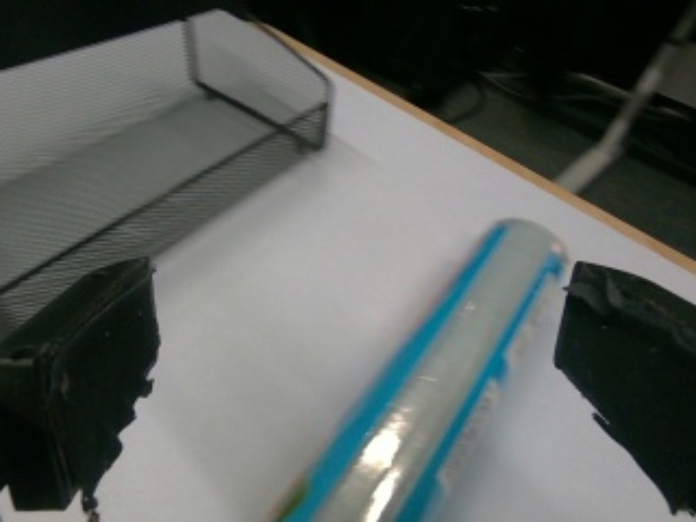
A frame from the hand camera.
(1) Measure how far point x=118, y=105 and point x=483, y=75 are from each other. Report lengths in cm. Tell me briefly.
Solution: The distance from point x=118, y=105 to point x=483, y=75 is 174 cm.
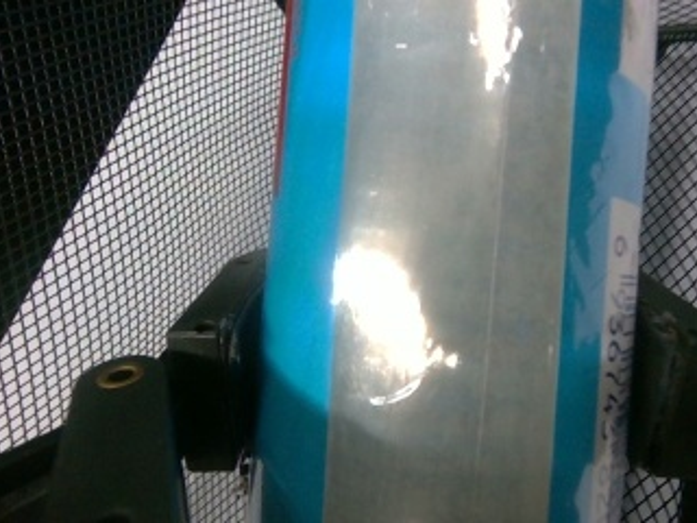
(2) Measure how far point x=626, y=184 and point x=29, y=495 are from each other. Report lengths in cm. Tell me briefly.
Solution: The distance from point x=626, y=184 to point x=29, y=495 is 9 cm.
